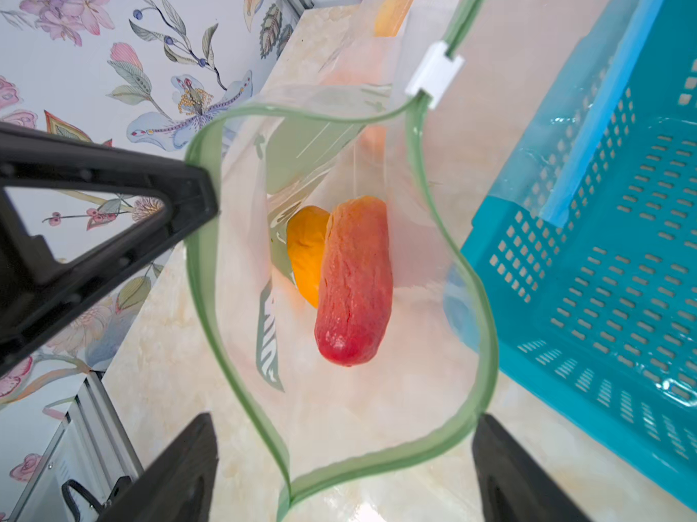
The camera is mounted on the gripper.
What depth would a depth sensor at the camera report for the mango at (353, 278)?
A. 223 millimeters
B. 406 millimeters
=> A. 223 millimeters
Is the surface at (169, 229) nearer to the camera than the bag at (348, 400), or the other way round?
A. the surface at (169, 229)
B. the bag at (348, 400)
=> A. the surface at (169, 229)
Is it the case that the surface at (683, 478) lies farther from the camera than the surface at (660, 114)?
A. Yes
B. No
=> B. No
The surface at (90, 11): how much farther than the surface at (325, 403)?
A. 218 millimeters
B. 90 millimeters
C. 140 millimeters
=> B. 90 millimeters
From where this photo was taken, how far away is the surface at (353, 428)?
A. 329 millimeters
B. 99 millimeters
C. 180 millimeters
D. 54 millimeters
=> A. 329 millimeters
